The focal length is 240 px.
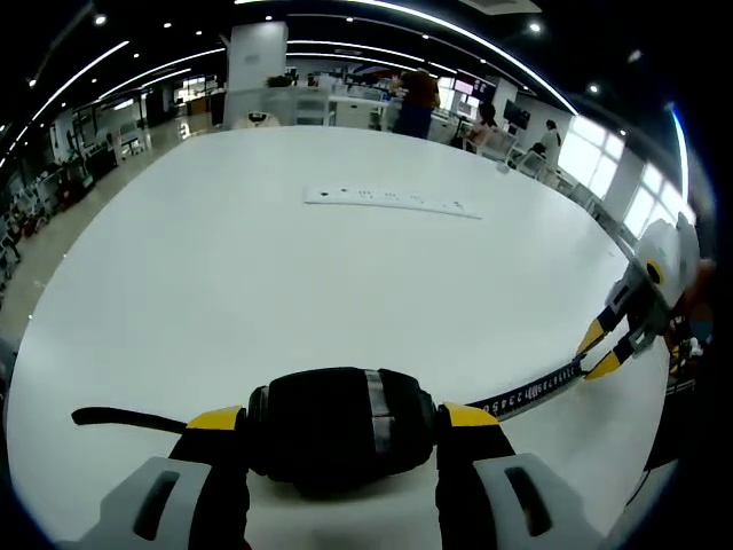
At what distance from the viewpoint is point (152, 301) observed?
0.573ft

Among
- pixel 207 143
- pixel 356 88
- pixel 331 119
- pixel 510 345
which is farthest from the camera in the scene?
pixel 356 88

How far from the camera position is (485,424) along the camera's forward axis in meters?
0.077

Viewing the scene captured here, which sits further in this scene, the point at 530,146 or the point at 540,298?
the point at 530,146

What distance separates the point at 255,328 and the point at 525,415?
0.240 meters

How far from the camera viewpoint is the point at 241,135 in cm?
57.2

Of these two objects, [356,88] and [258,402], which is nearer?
[258,402]

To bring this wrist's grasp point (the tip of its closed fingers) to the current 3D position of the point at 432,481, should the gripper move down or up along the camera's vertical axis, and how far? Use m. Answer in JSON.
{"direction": "down", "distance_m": 0.067}

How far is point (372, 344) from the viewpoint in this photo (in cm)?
18.3

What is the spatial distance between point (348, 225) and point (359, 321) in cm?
13.7

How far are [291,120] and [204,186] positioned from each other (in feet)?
3.769

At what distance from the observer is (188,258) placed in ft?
0.711

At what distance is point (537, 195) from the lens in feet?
2.126

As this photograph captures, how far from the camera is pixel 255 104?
3.319 feet

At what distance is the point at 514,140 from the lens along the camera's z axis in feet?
6.417

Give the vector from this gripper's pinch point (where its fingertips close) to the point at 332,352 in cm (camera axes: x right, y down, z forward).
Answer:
(-1.7, -1.3, 5.9)

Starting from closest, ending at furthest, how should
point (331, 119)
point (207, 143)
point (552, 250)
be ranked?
point (552, 250) < point (207, 143) < point (331, 119)

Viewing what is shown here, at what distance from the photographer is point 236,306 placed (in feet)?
0.617

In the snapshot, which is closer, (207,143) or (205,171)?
(205,171)

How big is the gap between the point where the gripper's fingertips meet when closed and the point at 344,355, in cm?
6.0

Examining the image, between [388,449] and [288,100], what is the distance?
61.09 inches

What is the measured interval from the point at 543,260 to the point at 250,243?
452mm

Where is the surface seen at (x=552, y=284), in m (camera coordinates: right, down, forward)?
(0.314, -0.009, 0.279)

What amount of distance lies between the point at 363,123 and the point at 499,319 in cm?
301.5

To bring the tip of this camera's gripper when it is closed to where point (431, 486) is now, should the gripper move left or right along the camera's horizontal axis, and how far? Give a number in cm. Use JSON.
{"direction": "right", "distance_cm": 4.9}

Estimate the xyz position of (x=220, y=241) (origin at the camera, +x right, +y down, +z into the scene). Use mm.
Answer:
(-146, -55, 240)

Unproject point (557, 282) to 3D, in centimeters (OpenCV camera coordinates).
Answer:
(33.5, -1.3, 28.6)
